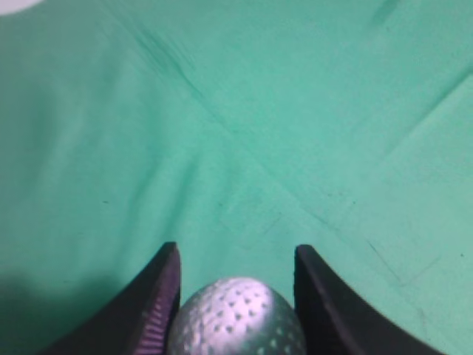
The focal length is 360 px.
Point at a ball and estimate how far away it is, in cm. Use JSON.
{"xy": [236, 319], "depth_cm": 9.0}
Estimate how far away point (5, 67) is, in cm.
30.0
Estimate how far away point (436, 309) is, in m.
0.222
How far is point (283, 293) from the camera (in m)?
0.223
